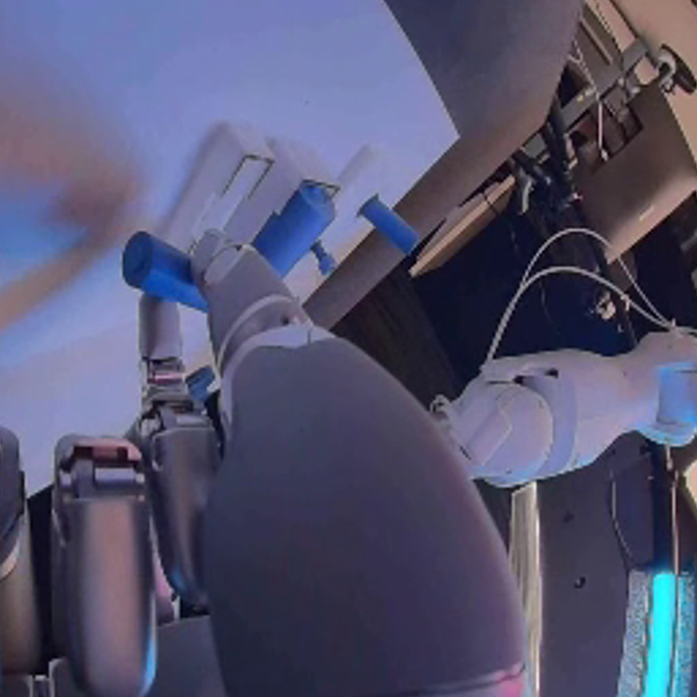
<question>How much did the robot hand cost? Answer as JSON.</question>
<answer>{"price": null, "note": "can't tell from the photo"}</answer>
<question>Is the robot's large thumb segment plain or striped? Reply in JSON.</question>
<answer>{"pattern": "plain"}</answer>
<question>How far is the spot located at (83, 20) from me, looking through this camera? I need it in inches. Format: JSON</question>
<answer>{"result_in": 2.1}</answer>
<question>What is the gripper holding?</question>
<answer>a blue cylinder</answer>
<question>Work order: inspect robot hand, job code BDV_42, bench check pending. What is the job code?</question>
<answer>The job code is BDV_42.</answer>
